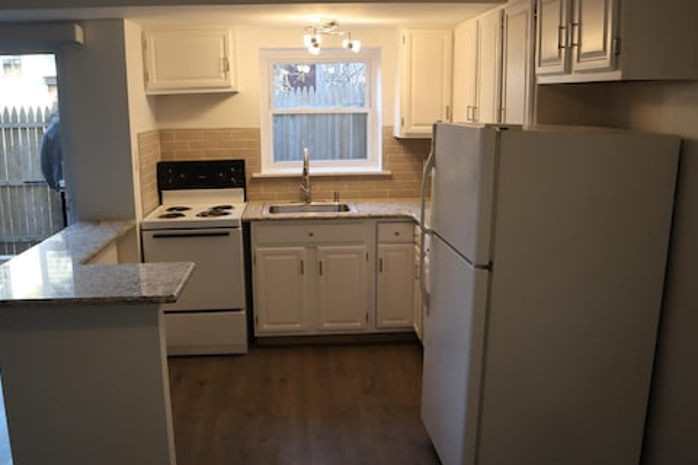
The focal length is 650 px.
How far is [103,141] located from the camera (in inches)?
150

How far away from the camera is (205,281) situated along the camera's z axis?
4.07 metres

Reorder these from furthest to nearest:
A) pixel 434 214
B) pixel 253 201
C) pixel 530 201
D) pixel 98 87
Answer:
pixel 253 201, pixel 98 87, pixel 434 214, pixel 530 201

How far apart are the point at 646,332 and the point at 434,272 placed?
888 millimetres

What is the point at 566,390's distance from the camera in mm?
2521

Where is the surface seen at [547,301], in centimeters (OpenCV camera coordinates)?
(74, 26, 243)

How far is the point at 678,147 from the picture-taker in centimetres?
235

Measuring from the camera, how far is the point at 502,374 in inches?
97.6

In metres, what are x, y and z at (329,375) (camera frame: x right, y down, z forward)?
(-0.12, 0.87, 3.91)

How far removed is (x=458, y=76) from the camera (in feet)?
13.8

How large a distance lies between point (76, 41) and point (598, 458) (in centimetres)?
336

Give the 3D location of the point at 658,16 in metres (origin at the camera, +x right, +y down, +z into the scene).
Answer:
(1.07, -0.75, 2.25)

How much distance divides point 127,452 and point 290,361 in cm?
159

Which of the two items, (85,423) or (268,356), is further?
(268,356)

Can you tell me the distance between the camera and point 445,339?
276cm

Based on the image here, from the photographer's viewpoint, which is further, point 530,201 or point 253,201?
point 253,201

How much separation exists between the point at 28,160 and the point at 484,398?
10.4 feet

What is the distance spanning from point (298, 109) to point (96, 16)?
1.59 m

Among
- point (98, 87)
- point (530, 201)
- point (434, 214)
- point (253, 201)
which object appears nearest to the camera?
point (530, 201)

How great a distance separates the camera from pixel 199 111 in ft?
15.0

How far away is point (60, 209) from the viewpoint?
13.5ft

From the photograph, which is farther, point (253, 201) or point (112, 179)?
point (253, 201)

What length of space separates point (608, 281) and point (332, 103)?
9.37 ft
